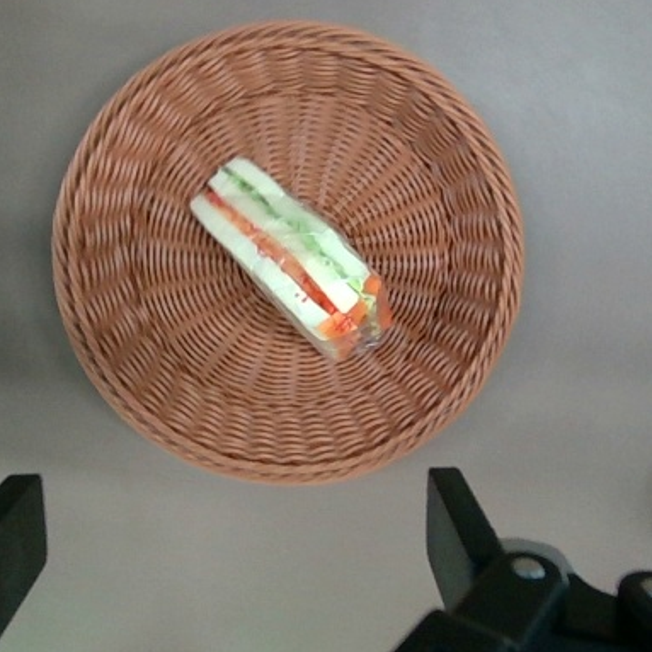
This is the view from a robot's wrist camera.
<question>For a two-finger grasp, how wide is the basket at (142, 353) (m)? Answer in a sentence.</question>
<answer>From the image, the width of the basket at (142, 353) is estimated at 0.291 meters.</answer>
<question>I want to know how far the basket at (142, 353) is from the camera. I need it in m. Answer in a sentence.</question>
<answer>From the viewpoint of this photo, the basket at (142, 353) is 0.445 meters away.</answer>
